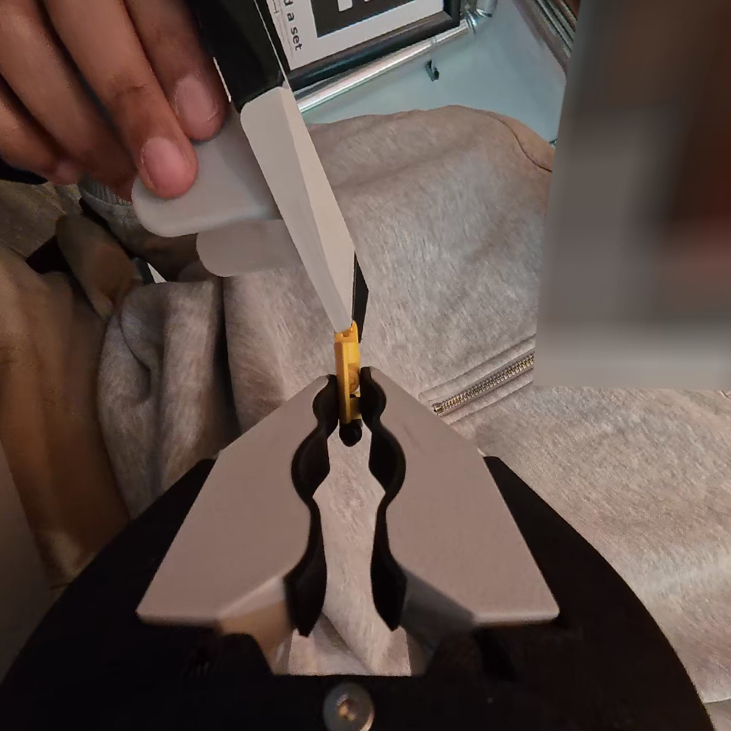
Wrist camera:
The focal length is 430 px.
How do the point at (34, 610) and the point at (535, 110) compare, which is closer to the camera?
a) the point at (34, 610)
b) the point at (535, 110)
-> a
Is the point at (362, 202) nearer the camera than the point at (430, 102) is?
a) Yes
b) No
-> a
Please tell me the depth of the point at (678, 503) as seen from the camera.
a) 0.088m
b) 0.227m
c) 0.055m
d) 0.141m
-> b
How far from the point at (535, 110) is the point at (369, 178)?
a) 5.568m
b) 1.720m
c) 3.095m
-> c
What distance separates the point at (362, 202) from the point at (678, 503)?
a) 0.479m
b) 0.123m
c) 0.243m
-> c
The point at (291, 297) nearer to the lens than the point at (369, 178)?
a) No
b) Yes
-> b
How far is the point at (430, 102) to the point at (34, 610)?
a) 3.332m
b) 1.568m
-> a
